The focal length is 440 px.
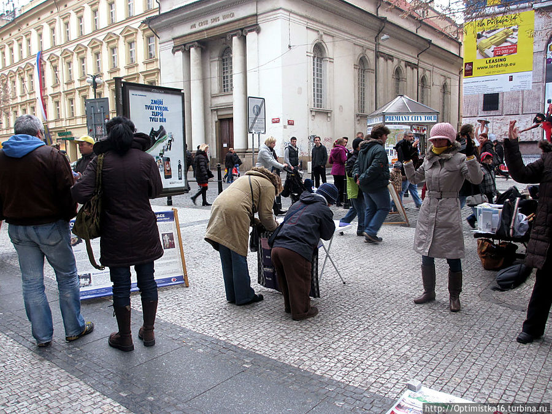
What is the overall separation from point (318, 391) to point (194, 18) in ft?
94.5

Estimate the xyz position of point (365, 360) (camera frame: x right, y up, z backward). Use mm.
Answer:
(692, -1188, -3432)

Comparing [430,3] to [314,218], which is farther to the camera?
[430,3]

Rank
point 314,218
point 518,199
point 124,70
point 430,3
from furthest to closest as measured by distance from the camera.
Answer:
point 124,70 → point 430,3 → point 518,199 → point 314,218

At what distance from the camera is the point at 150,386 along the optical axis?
10.2 feet

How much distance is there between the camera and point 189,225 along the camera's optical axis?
30.6ft

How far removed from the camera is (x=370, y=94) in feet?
102

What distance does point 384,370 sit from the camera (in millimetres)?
3266

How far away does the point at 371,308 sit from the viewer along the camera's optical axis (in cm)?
455

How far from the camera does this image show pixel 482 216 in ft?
18.6

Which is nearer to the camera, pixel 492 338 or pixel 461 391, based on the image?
pixel 461 391

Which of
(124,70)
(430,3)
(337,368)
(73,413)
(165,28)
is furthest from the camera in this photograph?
(124,70)

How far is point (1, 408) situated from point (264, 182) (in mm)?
2857

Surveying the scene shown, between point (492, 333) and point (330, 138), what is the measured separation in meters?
24.6

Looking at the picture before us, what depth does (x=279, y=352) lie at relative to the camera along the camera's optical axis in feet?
11.8

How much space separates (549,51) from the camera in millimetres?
13219

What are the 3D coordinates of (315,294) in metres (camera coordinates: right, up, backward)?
(0.41, -0.90, -4.59)

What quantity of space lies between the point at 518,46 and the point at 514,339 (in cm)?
1158

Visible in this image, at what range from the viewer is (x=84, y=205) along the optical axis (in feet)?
11.6

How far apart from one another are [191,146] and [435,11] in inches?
919

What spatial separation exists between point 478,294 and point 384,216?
2754 millimetres

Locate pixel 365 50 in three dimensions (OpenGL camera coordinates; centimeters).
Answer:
(606, 1055, -2988)

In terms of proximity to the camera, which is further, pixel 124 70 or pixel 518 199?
pixel 124 70
